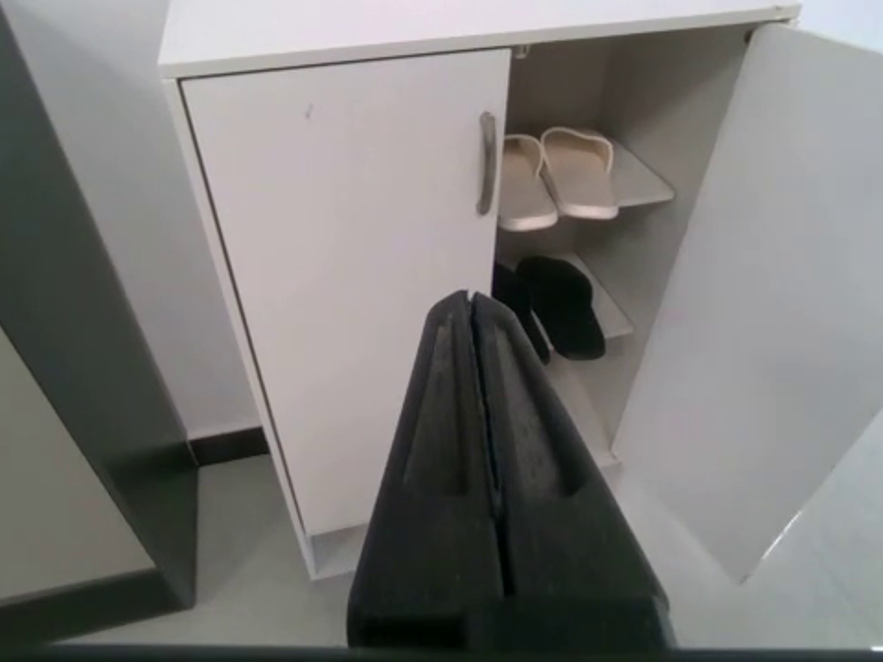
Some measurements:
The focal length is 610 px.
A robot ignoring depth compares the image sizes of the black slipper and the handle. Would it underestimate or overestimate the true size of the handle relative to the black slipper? overestimate
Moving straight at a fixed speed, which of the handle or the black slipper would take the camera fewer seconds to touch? the handle
